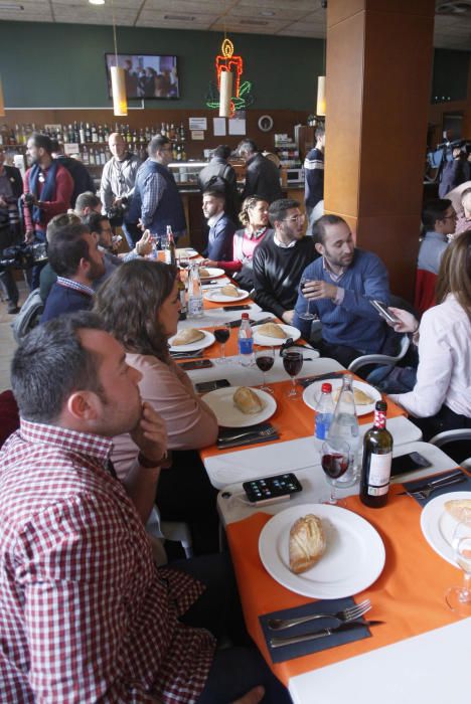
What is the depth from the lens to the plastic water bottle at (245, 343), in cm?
233.4
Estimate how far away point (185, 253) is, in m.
4.953
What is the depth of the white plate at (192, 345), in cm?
249.8
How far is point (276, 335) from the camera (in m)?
2.549
